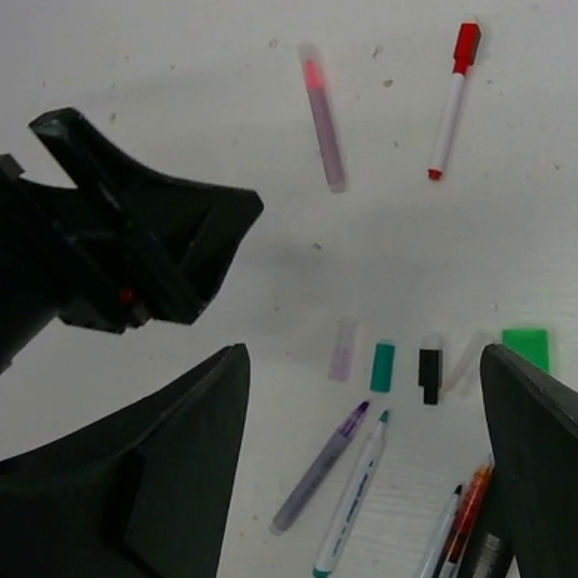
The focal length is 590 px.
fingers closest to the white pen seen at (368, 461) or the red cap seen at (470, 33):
white pen
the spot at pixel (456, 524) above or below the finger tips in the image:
below
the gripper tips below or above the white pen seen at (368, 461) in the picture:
above
